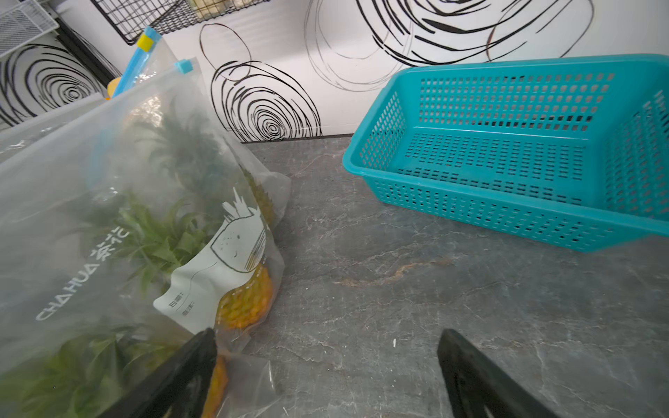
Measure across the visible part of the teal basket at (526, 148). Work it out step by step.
True size ≈ 25.0 cm
Edge pixels: (506, 62), (506, 232)
Size in pixels = 232 - 62 = 170 px
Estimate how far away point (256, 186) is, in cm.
39.5
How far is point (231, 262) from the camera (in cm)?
26.4
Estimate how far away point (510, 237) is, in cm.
32.0
